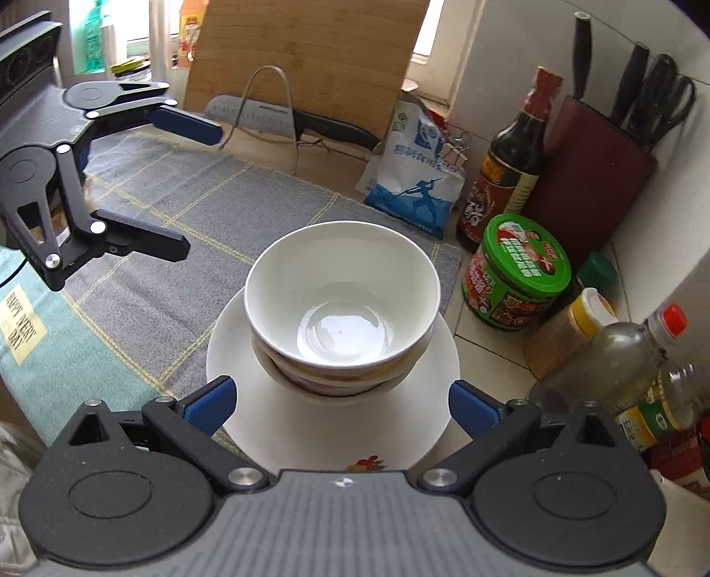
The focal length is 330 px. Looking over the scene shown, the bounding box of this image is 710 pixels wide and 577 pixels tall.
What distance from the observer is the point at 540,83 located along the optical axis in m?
0.23

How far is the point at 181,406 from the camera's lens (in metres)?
0.09

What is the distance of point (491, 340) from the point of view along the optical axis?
1.050 feet

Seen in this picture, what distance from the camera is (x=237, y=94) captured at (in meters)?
0.42

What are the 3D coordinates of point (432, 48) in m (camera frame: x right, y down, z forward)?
(0.144, -0.412, 0.400)

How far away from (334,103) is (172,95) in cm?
38.3

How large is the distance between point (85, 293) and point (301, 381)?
0.28m

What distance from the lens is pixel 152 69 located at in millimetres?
440

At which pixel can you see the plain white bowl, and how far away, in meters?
(344, 295), 0.224 meters

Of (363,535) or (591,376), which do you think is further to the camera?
(591,376)

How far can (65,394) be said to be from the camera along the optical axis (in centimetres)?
21.3

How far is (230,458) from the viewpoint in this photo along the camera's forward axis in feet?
0.20

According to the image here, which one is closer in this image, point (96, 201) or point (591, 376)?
point (591, 376)

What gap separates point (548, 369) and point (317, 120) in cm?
41.1

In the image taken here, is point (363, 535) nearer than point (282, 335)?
Yes

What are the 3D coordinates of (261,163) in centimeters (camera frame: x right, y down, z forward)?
(-12.4, -21.3, 45.8)

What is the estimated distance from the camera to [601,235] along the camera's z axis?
0.30 m

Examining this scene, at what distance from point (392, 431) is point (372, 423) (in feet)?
0.05
